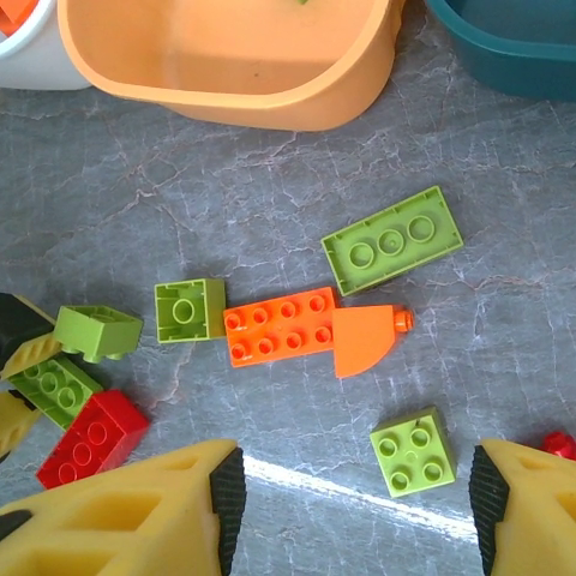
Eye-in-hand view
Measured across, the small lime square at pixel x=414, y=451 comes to 3.3 centimeters.
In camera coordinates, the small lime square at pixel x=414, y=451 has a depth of 21.5 centimeters.
